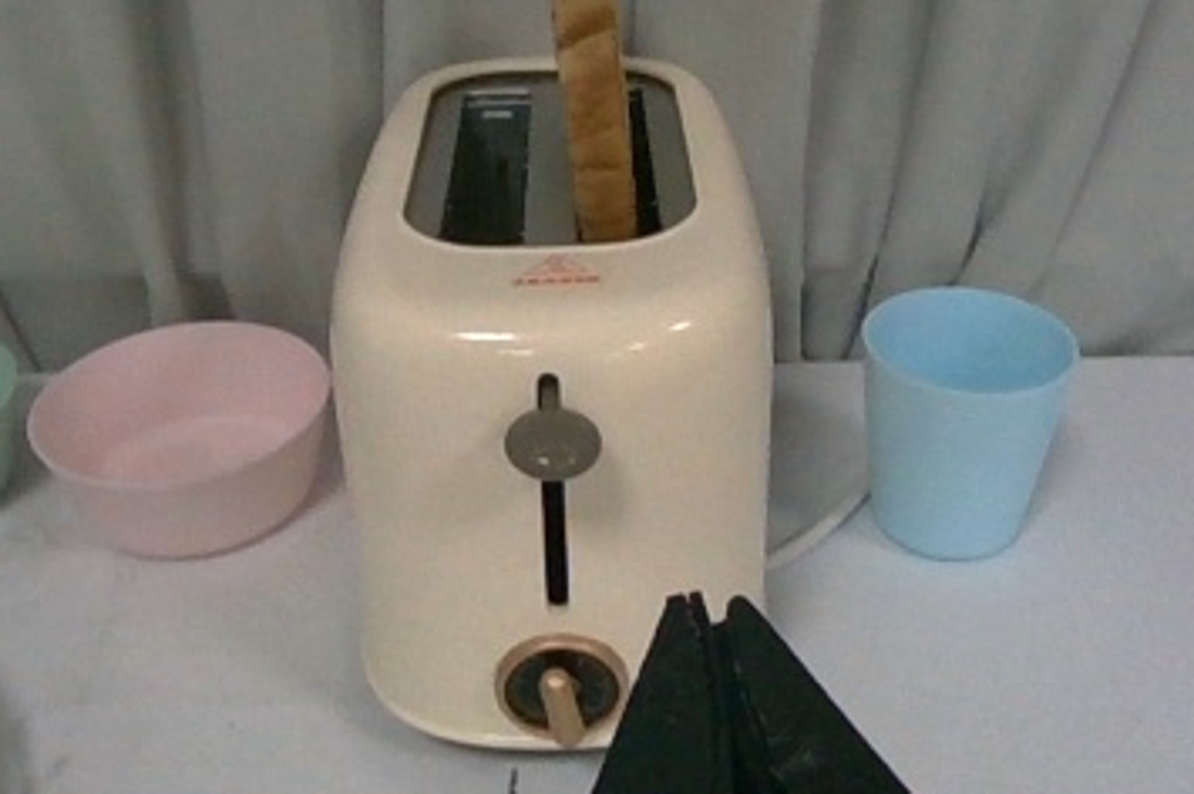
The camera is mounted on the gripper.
If the pink bowl seen at (183,432) stays put, which way does the light blue cup go to reach it, right or left? Answer: Left.
Is the light blue cup less than 4 inches in width? Answer yes or no. Answer: Yes.
